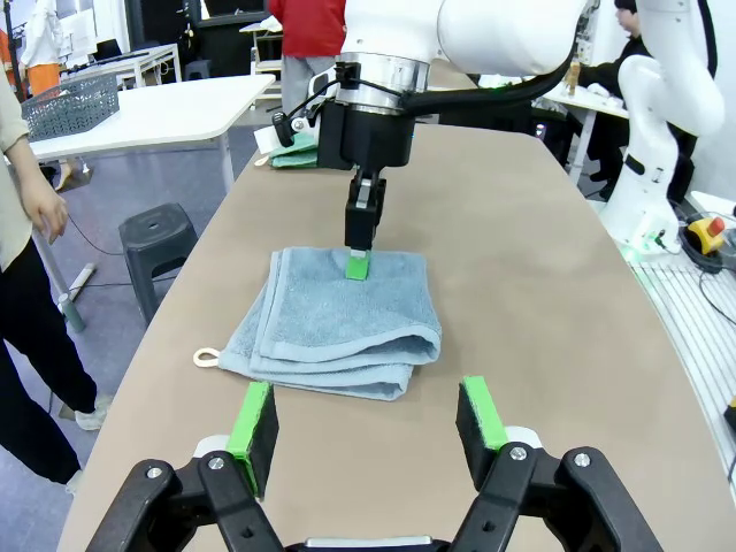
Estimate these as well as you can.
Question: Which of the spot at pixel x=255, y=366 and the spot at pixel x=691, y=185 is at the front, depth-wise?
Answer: The spot at pixel x=255, y=366.

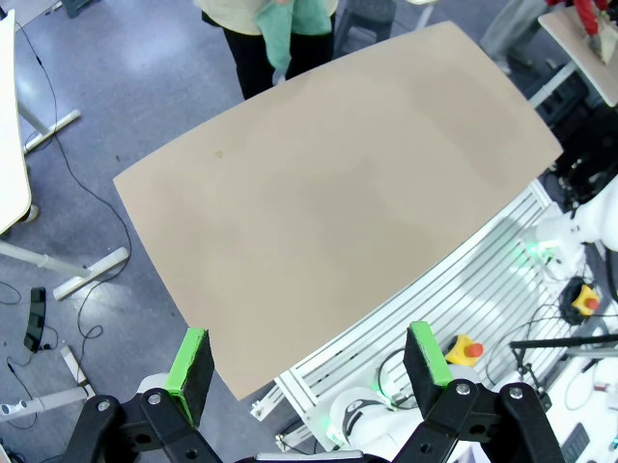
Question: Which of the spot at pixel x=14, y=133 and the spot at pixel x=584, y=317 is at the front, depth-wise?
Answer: The spot at pixel x=14, y=133.

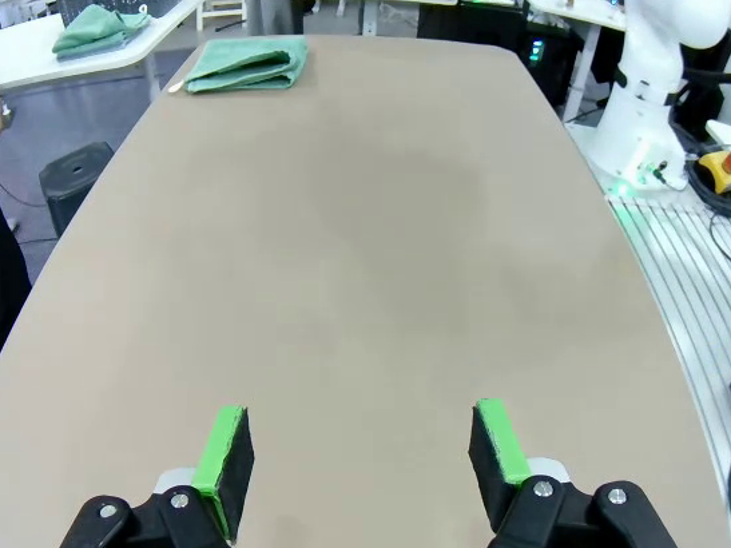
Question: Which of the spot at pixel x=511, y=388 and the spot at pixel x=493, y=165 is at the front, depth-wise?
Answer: The spot at pixel x=511, y=388.

